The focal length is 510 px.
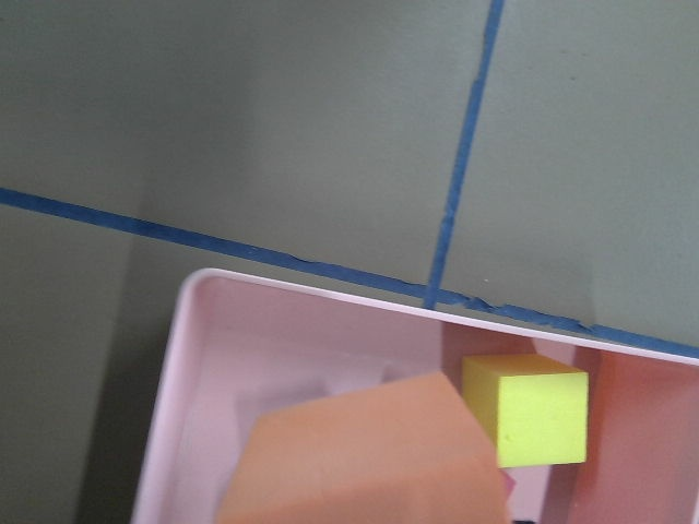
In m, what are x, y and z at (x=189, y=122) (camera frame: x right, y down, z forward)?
(-0.108, -0.096, 0.342)

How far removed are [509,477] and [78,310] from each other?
1.081 feet

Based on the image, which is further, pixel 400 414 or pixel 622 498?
pixel 622 498

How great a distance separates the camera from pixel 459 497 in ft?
0.663

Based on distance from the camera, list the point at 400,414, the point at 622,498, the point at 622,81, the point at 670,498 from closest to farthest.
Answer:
the point at 400,414
the point at 670,498
the point at 622,498
the point at 622,81

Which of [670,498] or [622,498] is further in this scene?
[622,498]

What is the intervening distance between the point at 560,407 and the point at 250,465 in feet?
0.692

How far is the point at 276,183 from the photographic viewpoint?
1.164 ft

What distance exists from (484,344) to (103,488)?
11.28 inches

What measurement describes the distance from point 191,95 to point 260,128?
1.95 inches

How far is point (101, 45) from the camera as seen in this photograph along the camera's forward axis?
12.99 inches

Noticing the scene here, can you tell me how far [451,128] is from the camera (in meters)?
0.377

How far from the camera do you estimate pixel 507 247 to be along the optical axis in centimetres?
39.0

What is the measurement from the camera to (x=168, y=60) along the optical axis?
1.110 ft

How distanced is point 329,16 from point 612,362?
336 millimetres

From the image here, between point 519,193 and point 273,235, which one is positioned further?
point 519,193

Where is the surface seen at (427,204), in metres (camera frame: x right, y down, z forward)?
(0.057, -0.045, 0.375)

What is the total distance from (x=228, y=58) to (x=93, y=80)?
8.8cm

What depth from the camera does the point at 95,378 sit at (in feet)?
1.107

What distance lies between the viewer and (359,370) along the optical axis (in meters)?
0.369

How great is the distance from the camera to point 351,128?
0.363m

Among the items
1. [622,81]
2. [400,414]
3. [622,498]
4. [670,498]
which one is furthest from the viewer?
[622,81]

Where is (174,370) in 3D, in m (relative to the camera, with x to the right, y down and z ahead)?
(-0.087, 0.053, 0.253)
